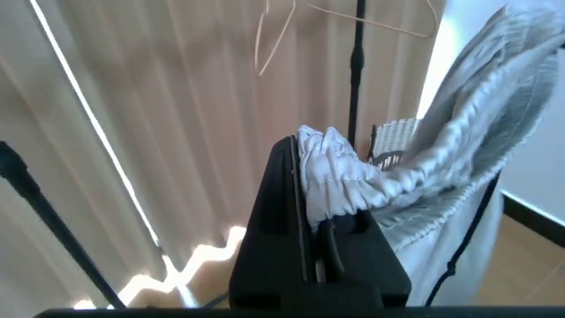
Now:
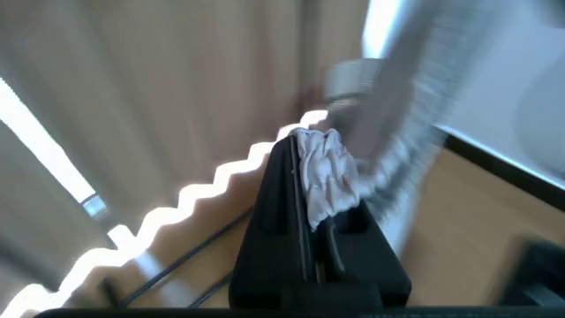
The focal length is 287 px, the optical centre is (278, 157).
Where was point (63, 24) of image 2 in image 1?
[159, 82]
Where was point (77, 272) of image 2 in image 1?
[129, 289]
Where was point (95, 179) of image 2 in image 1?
[156, 207]
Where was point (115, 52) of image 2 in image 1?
[193, 104]
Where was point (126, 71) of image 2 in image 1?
[199, 120]
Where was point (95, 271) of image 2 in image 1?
[143, 294]
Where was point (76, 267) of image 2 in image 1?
[130, 284]
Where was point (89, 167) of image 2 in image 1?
[156, 197]
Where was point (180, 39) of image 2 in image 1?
[246, 95]
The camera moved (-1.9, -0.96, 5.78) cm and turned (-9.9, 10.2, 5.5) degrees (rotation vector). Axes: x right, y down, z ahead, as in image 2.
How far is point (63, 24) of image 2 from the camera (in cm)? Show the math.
In image 1: (159, 82)
Lens distortion: small
With the camera's turn undone = (159, 82) rotated by (9.9, -10.2, -5.5) degrees = (72, 32)
Shift in x = 72 - 63 = 9 px, too small to triangulate
Depth ≈ 60.0 cm
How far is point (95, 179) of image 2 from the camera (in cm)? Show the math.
In image 1: (156, 207)
Lens distortion: small
With the camera's turn undone = (156, 207) rotated by (9.9, -10.2, -5.5) degrees = (97, 174)
Shift in y = 174 - 179 = -5 px, too small to triangulate
Depth ≈ 83.8 cm
